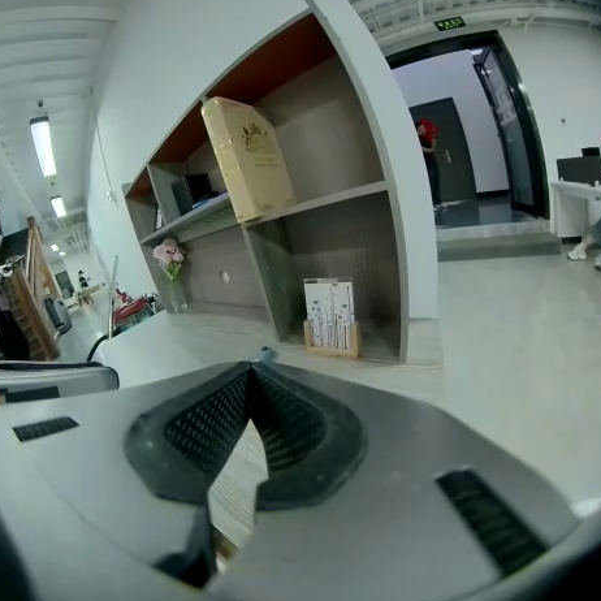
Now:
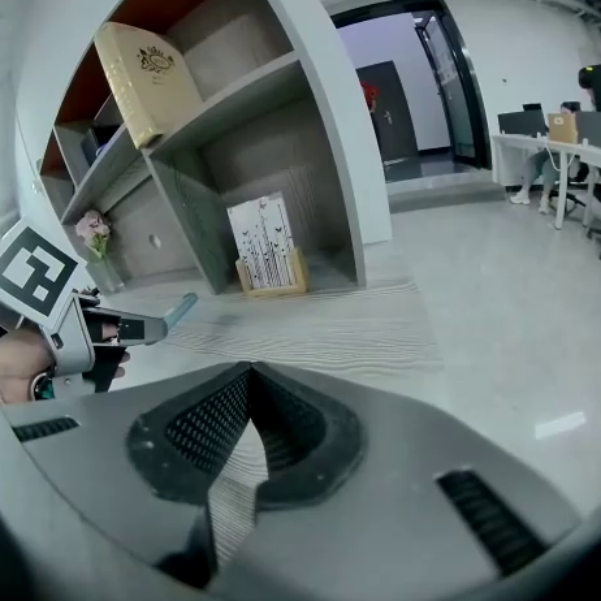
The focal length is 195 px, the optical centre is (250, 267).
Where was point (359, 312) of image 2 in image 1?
[395, 384]
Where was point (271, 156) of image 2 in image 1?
[343, 235]
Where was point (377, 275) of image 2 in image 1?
[416, 353]
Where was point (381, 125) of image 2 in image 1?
[440, 164]
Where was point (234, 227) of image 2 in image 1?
[307, 294]
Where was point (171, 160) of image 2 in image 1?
[261, 230]
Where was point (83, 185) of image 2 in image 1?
[173, 225]
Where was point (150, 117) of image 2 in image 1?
[254, 202]
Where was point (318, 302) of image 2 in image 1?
[365, 368]
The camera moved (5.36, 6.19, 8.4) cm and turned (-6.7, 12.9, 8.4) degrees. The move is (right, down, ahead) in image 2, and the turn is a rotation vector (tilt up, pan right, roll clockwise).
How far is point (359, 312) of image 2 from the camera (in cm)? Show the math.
Match in image 1: (395, 384)
Lens distortion: too large to triangulate
Depth ≈ 20.2 cm
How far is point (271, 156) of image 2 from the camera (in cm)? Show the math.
Match in image 1: (343, 235)
Lens distortion: too large to triangulate
Depth ≈ 31.8 cm
